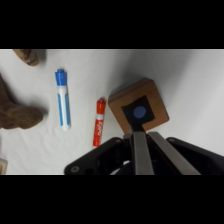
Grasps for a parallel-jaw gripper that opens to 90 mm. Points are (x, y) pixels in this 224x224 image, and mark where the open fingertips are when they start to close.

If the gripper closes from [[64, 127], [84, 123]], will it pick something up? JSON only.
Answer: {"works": false, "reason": "off_balance"}

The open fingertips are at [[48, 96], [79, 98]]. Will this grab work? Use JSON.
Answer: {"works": true}

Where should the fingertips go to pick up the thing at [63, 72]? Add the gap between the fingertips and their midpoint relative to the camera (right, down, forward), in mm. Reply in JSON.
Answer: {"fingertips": [[54, 100], [74, 101]], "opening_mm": 40, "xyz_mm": [-96, -25, 242]}

